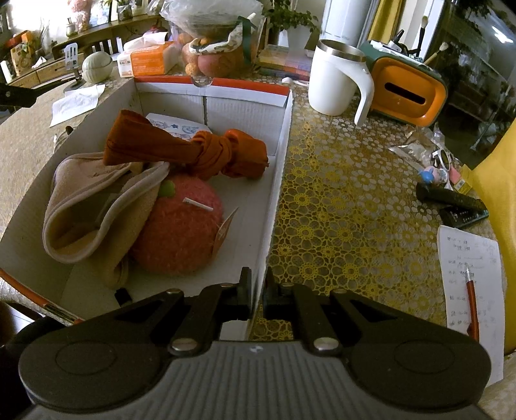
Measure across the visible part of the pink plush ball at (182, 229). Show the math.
Actual size ≈ 8.9 cm
Edge pixels: (160, 273), (207, 183)
Size in the image = sqrt((207 - 160)^2 + (273 - 183)^2) = 102 px
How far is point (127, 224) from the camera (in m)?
0.166
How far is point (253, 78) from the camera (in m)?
0.472
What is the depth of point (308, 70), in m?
0.455
